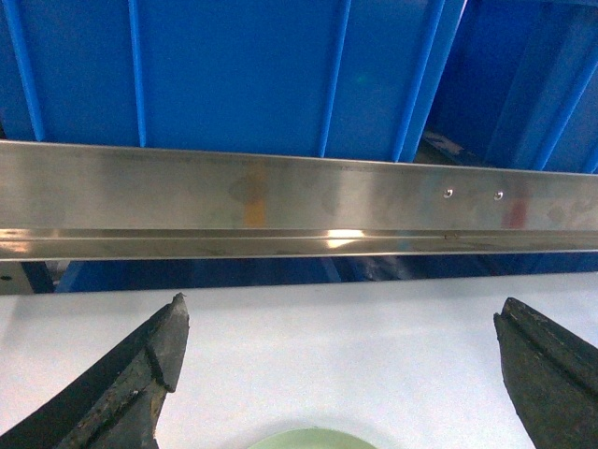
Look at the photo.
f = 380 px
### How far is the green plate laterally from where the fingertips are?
left: 0.002 meters

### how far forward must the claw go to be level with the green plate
0.097 meters

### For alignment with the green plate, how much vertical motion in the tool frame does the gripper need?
down: 0.216 meters

